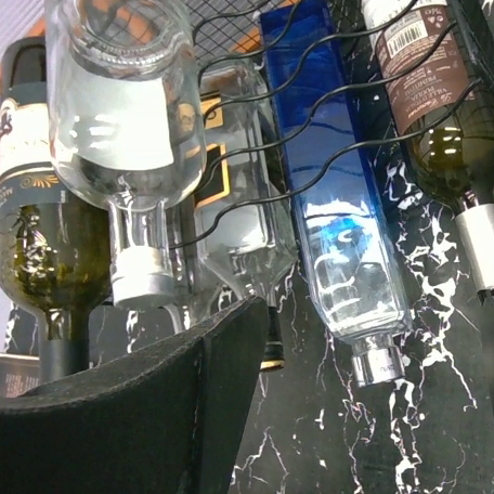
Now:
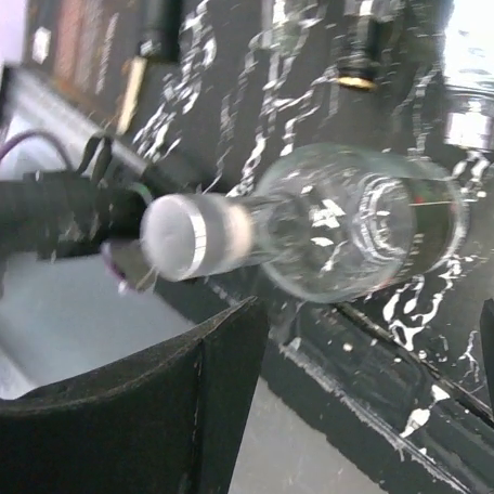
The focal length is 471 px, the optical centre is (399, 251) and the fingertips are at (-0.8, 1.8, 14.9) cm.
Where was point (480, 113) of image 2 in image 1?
[377, 348]
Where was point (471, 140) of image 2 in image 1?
[380, 375]
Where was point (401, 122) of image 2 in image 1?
[326, 379]
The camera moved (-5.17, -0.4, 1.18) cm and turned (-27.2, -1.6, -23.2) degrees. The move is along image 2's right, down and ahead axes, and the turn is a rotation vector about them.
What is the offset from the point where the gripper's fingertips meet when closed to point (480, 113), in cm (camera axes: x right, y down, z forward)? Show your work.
In image 1: (377, 348)
Lens distortion: small
With the camera's turn undone = (377, 348) rotated by (27.2, 1.6, 23.2) degrees = (399, 112)
Disparity in x = 399 - 480 = -81 px
Pixels from centre = 399 - 399 = 0 px
Depth = (focal length · move right - pixels from centre · move ahead) / disparity = (471 · (-5.17) - 0 · 1.18) / (-81) = (-2435.07 - 0) / (-81) = -2435.07 / (-81) = 30.1 cm
Right of the camera = (x - centre x) · depth / focal length = (480 - 399) · 30.1 / 471 = 5.2 cm
Down from the camera = (y - centre y) · depth / focal length = (113 - 251) · 30.1 / 471 = -8.8 cm
Offset = (right, down, depth) - fingertips = (5.2, -8.8, 30.1) - (-0.8, 1.8, 14.9) = (6.0, -10.6, 15.2) cm
If I closed now, would that point be between the fingertips? no
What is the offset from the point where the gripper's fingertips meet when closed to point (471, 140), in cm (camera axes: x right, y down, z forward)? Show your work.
In image 1: (380, 375)
Lens distortion: small
With the camera's turn undone = (380, 375) rotated by (27.2, 1.6, 23.2) degrees = (391, 138)
Disparity in x = 391 - 471 = -80 px
Pixels from centre = 391 - 399 = -8 px
Depth = (focal length · move right - pixels from centre · move ahead) / disparity = (471 · (-5.17) - (-8) · 1.18) / (-80) = (-2435.07 - (-9.44)) / (-80) = -2425.63 / (-80) = 30.3 cm
Right of the camera = (x - centre x) · depth / focal length = (471 - 399) · 30.3 / 471 = 4.6 cm
Down from the camera = (y - centre y) · depth / focal length = (140 - 251) · 30.3 / 471 = -7.1 cm
Offset = (right, down, depth) - fingertips = (4.6, -7.1, 30.3) - (-0.8, 1.8, 14.9) = (5.4, -8.9, 15.4) cm
If I closed now, would that point be between the fingertips? no
